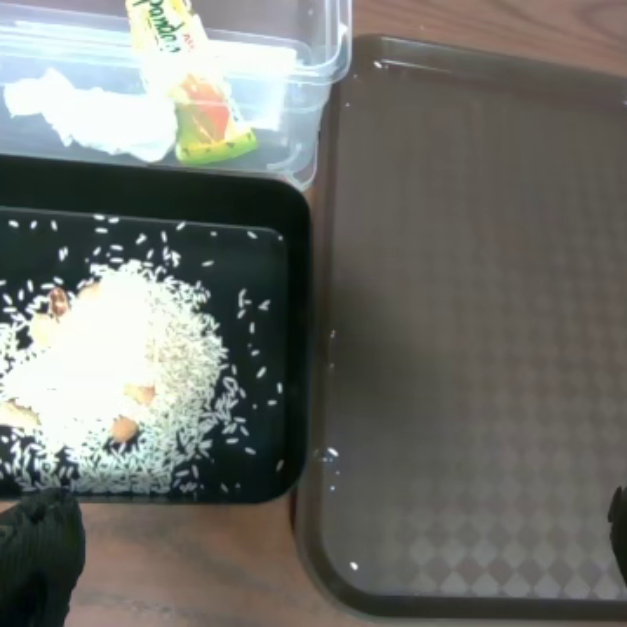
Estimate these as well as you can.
<question>how far ahead of the gripper tips is the brown tray at (539,377) along its axis
Tell me briefly.</question>
<answer>Around 9.3 inches to go.</answer>
<question>For the brown tray at (539,377), what's the left/right correction for the gripper? Tell me briefly.</question>
<answer>It comes to 4.9 inches right.</answer>
